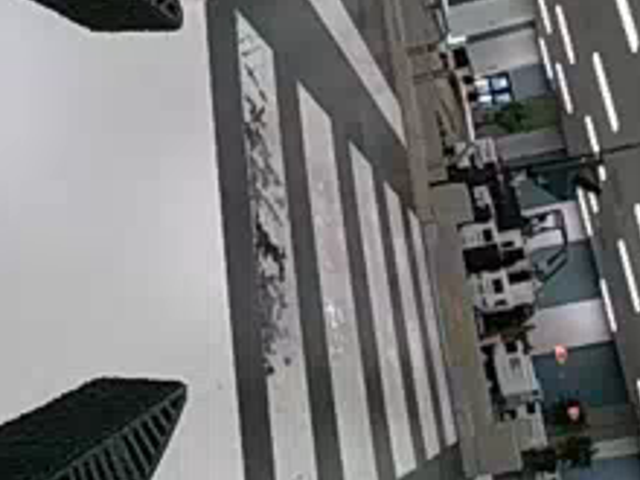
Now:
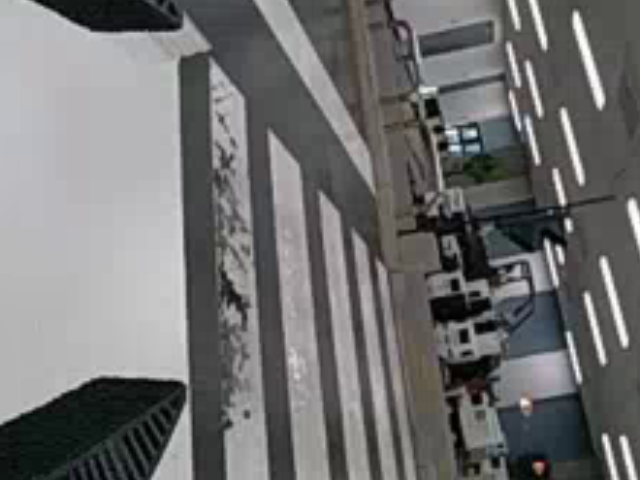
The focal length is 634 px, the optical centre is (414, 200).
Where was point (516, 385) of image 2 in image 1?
[551, 333]
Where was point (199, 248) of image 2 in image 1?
[234, 201]
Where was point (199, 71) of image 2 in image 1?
[226, 26]
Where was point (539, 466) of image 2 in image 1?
[574, 412]
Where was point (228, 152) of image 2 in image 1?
[258, 106]
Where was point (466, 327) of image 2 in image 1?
[500, 277]
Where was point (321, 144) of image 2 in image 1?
[351, 96]
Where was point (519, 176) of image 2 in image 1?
[550, 125]
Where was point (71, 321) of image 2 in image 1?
[114, 255]
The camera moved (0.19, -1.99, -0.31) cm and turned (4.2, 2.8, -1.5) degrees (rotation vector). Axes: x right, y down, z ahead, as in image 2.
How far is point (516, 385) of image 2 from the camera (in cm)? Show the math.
Match in image 1: (551, 333)
Lens distortion: small
Corrected for the turn = (551, 333) rotated by (-4.2, -2.8, 1.5) degrees = (517, 384)
Parallax in x = 517 - 516 = 1 px, too small to triangulate
Estimated depth ≈ 1296.5 cm
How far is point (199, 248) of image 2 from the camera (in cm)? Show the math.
Match in image 1: (234, 201)
Lens distortion: small
Corrected for the turn = (234, 201) rotated by (-4.2, -2.8, 1.5) degrees = (199, 243)
Parallax in y = 243 - 248 = -5 px, too small to triangulate
Estimated depth ≈ 242.3 cm
